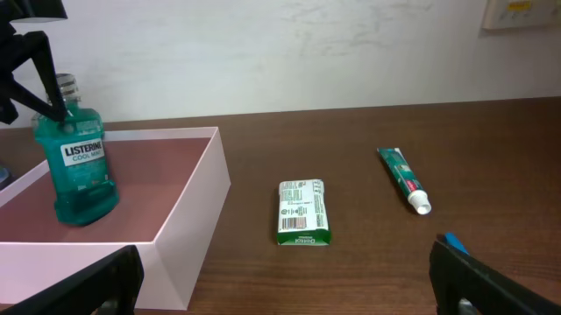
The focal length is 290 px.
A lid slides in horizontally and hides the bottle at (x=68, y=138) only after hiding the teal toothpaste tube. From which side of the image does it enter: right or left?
right
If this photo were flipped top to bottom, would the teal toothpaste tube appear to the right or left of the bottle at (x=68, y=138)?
right
